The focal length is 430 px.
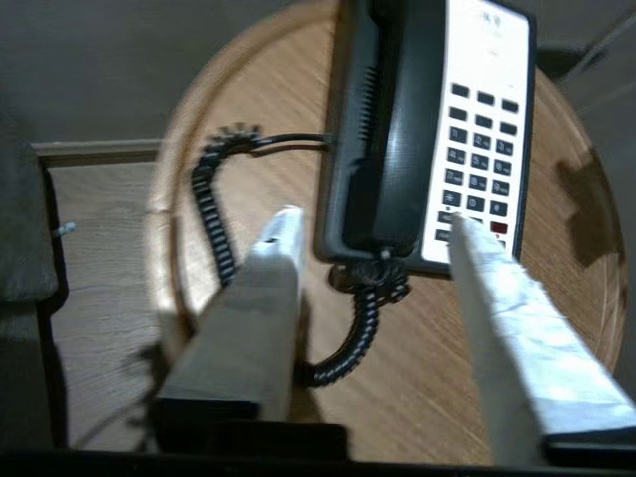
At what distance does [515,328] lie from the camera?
8.2cm

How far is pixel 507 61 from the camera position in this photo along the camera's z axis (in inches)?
12.59

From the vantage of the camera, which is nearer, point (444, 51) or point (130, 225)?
point (444, 51)

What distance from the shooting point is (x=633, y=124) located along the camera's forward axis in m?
0.894

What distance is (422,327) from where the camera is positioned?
334mm

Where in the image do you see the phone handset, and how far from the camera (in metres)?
(402, 132), 0.254 metres

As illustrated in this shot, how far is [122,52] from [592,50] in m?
0.727

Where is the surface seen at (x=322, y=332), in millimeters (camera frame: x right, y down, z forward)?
(3, 64, 297)

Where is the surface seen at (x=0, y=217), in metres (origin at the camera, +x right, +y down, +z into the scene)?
(-0.340, -0.022, 0.474)

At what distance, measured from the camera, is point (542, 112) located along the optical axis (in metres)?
0.386

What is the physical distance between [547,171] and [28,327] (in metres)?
0.681

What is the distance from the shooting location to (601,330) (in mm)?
378

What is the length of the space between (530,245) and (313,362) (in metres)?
0.224

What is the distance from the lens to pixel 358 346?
0.952ft

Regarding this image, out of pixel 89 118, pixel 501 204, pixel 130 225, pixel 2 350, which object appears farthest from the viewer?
pixel 130 225

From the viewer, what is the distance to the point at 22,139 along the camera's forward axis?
0.603m

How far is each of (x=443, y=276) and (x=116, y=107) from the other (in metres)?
0.548

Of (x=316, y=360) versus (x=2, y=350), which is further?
(x=2, y=350)
